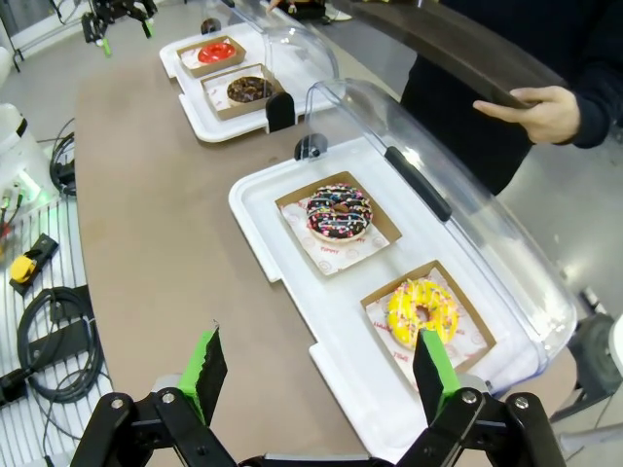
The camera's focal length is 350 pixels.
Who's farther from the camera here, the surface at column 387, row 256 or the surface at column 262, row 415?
Between the surface at column 387, row 256 and the surface at column 262, row 415, the greater distance from the camera belongs to the surface at column 387, row 256.
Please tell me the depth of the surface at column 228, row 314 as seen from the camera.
The scene depth at the surface at column 228, row 314 is 44.7 centimetres.
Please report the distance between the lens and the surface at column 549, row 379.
In camera coordinates, the surface at column 549, row 379 has a depth of 40.4 centimetres.
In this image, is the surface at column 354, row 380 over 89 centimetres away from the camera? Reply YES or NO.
NO
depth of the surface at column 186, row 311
The surface at column 186, row 311 sits 44.5 centimetres from the camera.
